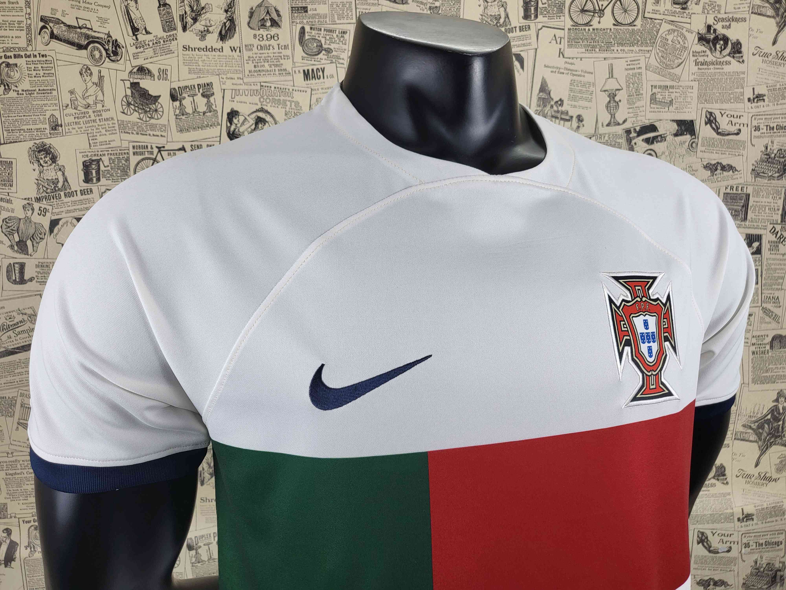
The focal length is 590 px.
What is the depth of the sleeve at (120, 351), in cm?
36.1
